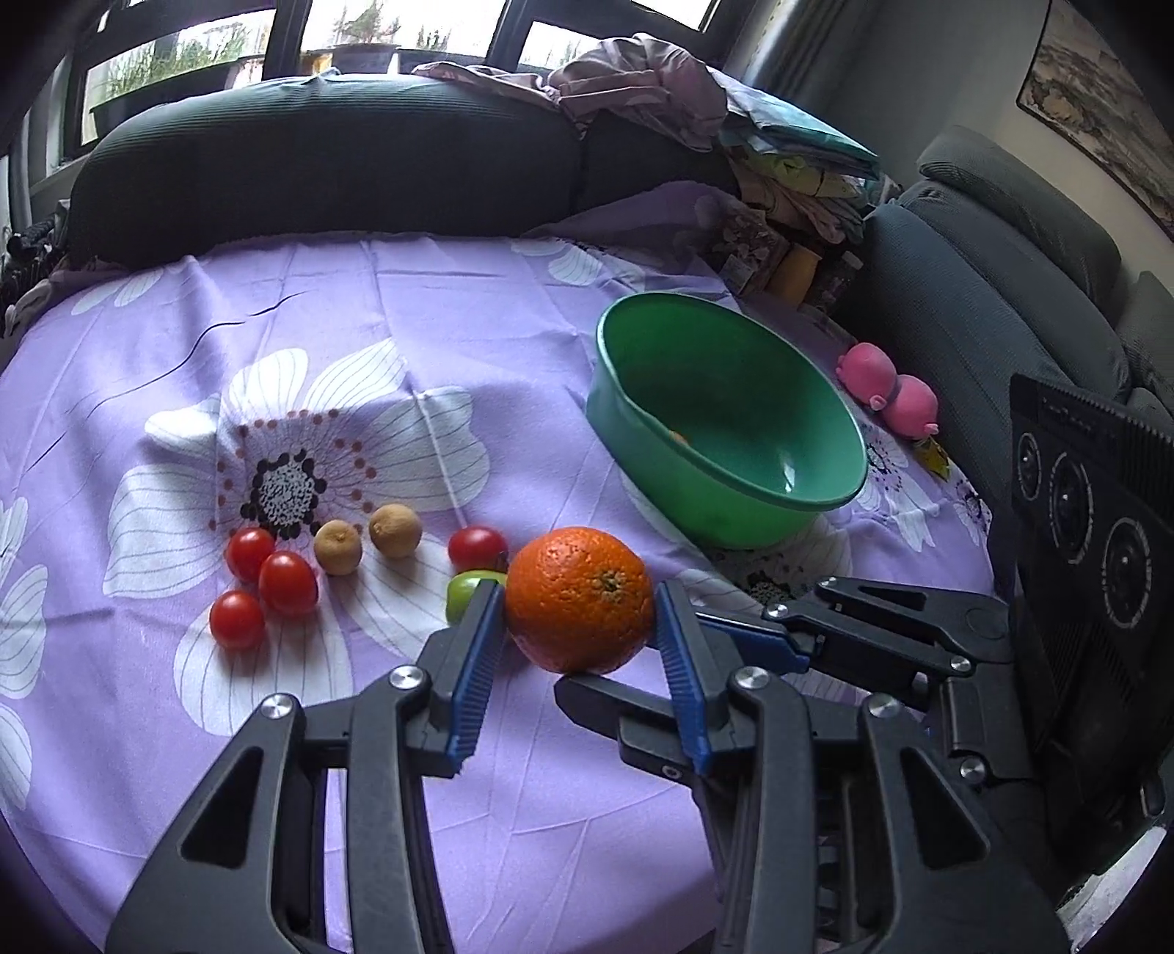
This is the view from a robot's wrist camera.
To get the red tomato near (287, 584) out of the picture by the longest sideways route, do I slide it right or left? right
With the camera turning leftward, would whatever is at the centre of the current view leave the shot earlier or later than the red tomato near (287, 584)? earlier
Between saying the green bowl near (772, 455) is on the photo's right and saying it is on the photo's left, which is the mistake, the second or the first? the second
